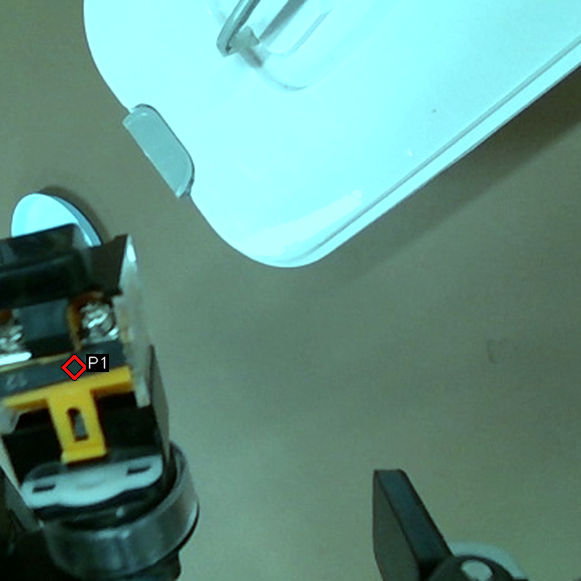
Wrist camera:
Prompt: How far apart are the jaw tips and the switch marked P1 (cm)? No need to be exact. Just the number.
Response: 5

